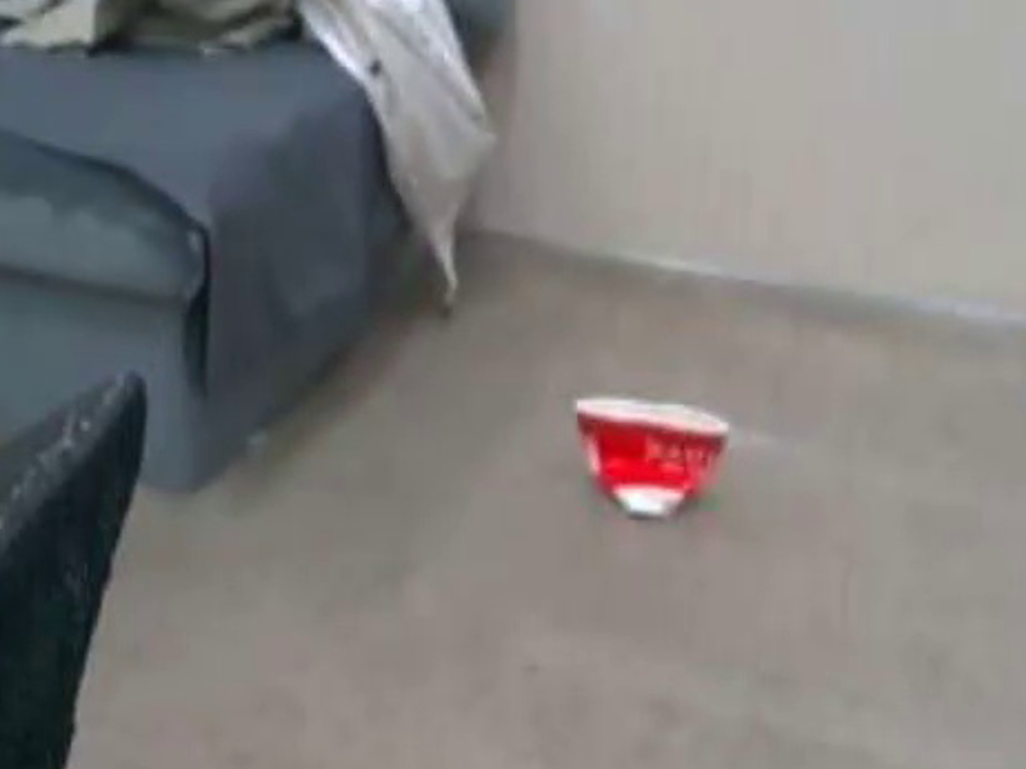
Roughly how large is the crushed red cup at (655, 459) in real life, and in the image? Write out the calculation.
True size ≈ 13.5 cm
Edges: (586, 452), (719, 467)
Size in the image = sqrt((719 - 586)^2 + (467 - 452)^2) = 134 px
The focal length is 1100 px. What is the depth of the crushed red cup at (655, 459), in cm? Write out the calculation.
Depth = focal length * true size / size in the image = 1100 * 13.5 / 134 = 110.8 cm
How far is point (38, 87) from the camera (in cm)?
112.6
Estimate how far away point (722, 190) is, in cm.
160.8
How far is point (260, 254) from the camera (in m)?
1.09
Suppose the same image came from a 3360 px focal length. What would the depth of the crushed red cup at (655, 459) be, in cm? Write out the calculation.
Depth = focal length * true size / size in the image = 3360 * 13.5 / 134 = 338.5 cm
